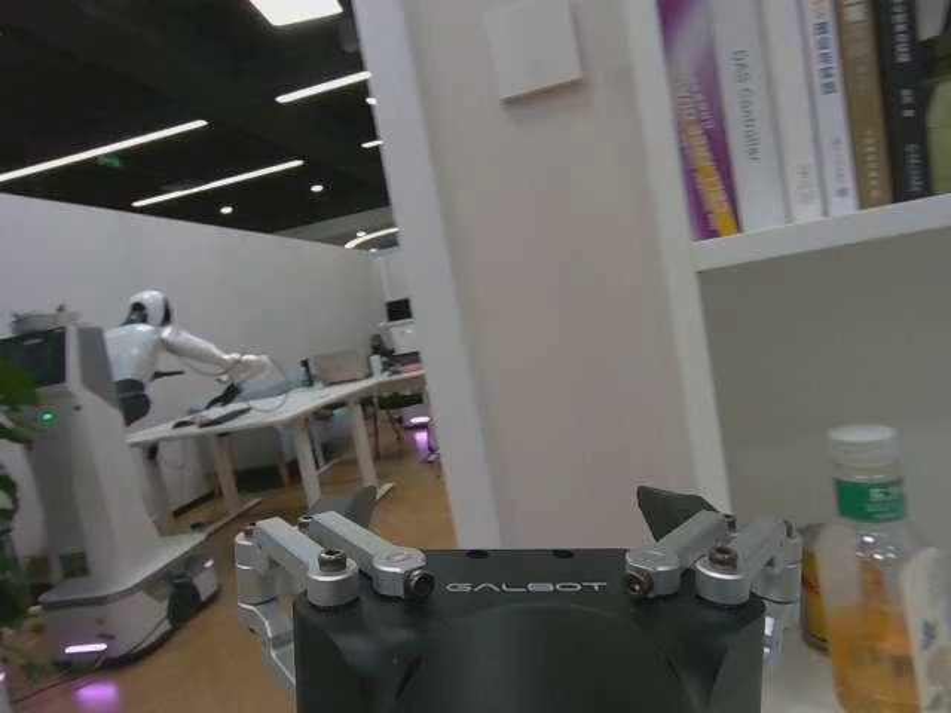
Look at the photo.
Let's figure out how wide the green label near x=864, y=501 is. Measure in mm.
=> 26 mm
